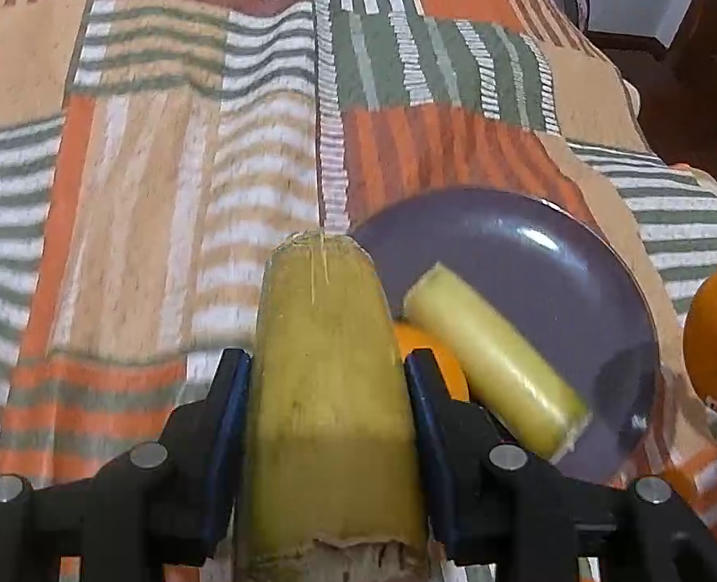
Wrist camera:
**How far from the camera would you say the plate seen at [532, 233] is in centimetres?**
28.3 centimetres

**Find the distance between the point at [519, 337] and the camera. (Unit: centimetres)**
22.8 centimetres

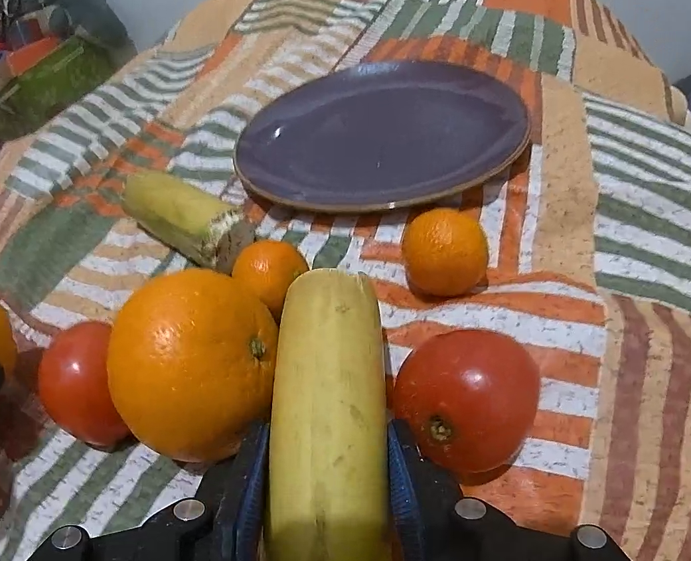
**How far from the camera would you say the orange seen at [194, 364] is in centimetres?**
10.9 centimetres

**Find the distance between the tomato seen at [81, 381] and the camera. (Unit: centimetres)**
12.4 centimetres

